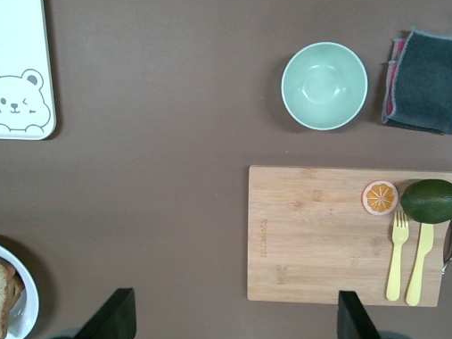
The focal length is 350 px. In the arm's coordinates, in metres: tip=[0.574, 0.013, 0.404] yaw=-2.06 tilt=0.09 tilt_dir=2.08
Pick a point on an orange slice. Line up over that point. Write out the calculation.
Orange slice: at (380, 196)
Going straight down, the gripper lands at: (265, 163)
Gap right in the image ≈ 0.183 m
Gap up in the image ≈ -0.052 m
Image right, in the arm's axes = (cos(yaw), sin(yaw)) = (cos(-2.06), sin(-2.06)) = (-0.470, -0.883)
Image up, in the arm's axes = (-sin(yaw), cos(yaw)) = (0.883, -0.470)
Move = gap right × image right + gap up × image up = 0.183 × (-0.470, -0.883) + (-0.052) × (0.883, -0.470) = (-0.132, -0.137) m
New position = tip + move = (0.574, 0.013) + (-0.132, -0.137) = (0.442, -0.124) m
Length of the move = √((-0.132)² + (-0.137)²) = 0.190 m
Lined up already (within 0.02 m)? 0.190 ≥ 0.02, so no
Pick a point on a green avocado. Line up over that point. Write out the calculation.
Green avocado: at (432, 200)
Going straight down, the gripper lands at: (265, 163)
Gap right in the image ≈ 0.242 m
Gap up in the image ≈ -0.043 m
Image right, in the arm's axes = (cos(yaw), sin(yaw)) = (cos(-2.06), sin(-2.06)) = (-0.470, -0.883)
Image up, in the arm's axes = (-sin(yaw), cos(yaw)) = (0.883, -0.470)
Move = gap right × image right + gap up × image up = 0.242 × (-0.470, -0.883) + (-0.043) × (0.883, -0.470) = (-0.152, -0.193) m
New position = tip + move = (0.574, 0.013) + (-0.152, -0.193) = (0.422, -0.180) m
Length of the move = √((-0.152)² + (-0.193)²) = 0.246 m
Lined up already (within 0.02 m)? 0.246 ≥ 0.02, so no
